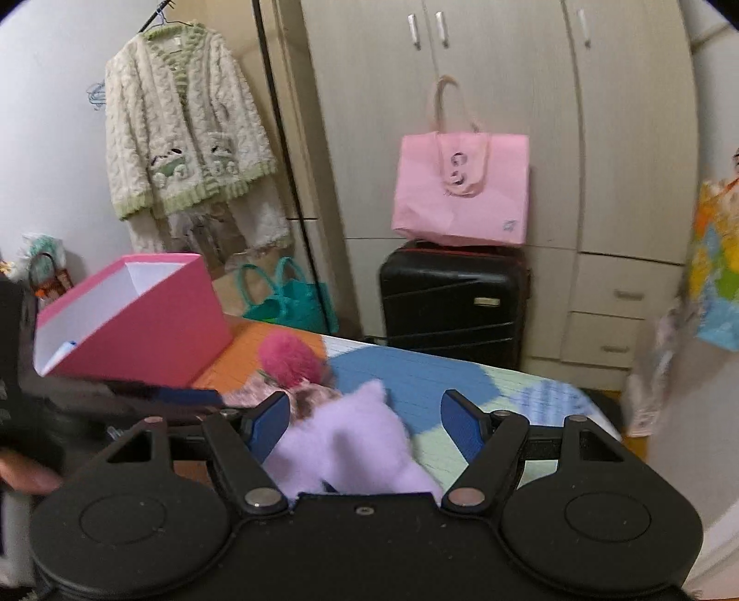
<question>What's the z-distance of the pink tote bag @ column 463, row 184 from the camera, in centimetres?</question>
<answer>71.3 centimetres.</answer>
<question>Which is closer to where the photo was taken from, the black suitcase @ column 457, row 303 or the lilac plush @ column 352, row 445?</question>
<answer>The lilac plush.</answer>
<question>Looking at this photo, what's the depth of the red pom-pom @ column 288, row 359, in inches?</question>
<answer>9.9 inches.</answer>
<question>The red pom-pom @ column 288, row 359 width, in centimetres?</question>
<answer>5.1 centimetres.</answer>
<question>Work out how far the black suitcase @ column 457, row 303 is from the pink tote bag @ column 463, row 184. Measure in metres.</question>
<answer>0.271 metres.</answer>
